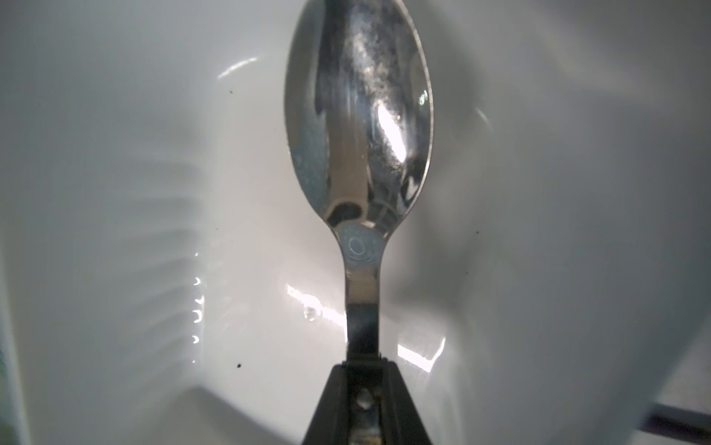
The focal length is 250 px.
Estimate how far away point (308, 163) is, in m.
0.08
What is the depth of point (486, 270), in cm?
10.5
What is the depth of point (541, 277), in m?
0.10
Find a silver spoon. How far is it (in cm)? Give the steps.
Pixel: (359, 110)
Opposite edges: (298, 179), (424, 179)
Size in pixels = 424 - 298 = 126 px
Actual size: about 4.1 cm
Distance from the camera = focal length * actual size / size in pixels = 250 * 4.1 / 126 = 8.1 cm
